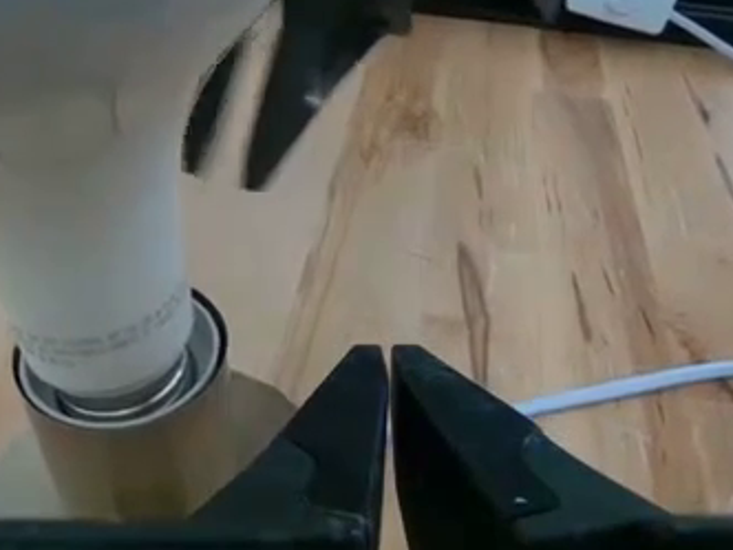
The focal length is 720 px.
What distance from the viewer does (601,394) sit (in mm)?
242

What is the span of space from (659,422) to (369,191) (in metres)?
0.150

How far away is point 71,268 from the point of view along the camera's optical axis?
0.336 feet

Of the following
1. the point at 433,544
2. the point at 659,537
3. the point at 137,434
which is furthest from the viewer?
the point at 137,434

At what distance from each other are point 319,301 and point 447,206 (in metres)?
0.082

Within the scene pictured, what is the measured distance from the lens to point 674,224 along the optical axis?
31.7cm

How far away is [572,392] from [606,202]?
11.7 centimetres

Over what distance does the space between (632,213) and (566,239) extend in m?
0.040

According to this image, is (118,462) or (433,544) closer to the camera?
(433,544)

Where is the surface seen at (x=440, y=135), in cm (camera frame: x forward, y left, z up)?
(35.6, -3.6, 6.9)

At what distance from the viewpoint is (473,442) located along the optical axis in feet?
0.242

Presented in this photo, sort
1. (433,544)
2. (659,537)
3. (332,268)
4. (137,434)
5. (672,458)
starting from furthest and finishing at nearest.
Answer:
(332,268) > (672,458) > (137,434) > (433,544) > (659,537)

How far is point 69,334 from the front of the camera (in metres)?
0.115

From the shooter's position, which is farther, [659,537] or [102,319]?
[102,319]

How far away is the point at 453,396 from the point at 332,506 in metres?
0.029

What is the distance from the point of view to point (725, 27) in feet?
1.456

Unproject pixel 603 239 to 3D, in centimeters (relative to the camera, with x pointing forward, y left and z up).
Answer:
(30.5, -9.9, 1.5)

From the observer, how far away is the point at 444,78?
0.404m

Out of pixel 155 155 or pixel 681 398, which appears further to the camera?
pixel 681 398

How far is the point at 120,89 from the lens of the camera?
76mm

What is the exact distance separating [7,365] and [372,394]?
0.616ft

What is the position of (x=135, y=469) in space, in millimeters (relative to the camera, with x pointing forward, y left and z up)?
(142, 47, -39)

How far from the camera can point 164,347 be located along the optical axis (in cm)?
12.9
